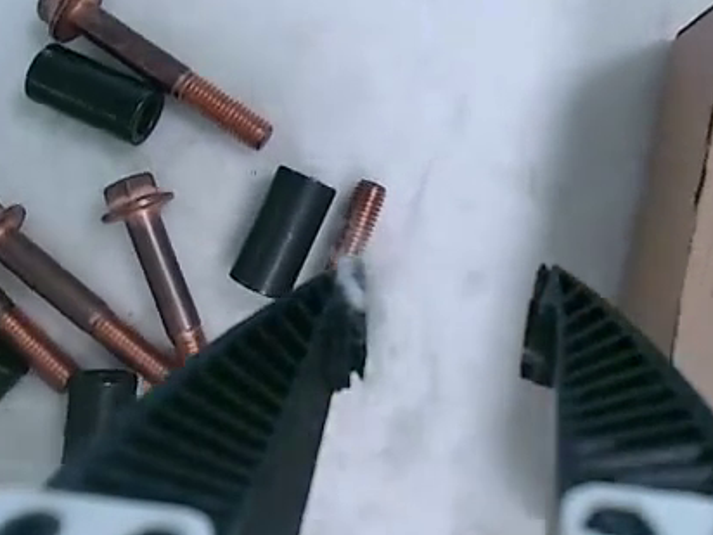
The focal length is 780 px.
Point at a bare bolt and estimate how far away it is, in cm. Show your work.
Pixel: (134, 198)
Opposite edges: (121, 178), (200, 319)
Span in the image = √((200 - 121)² + (319 - 178)²) = 162 px
Real span ≈ 4.4 cm
Depth = focal length · real span / span in the image = 780 · 4.4 / 162 = 21.2 cm
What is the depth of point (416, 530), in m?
0.214
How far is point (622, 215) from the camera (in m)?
0.222
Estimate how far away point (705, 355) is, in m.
0.216
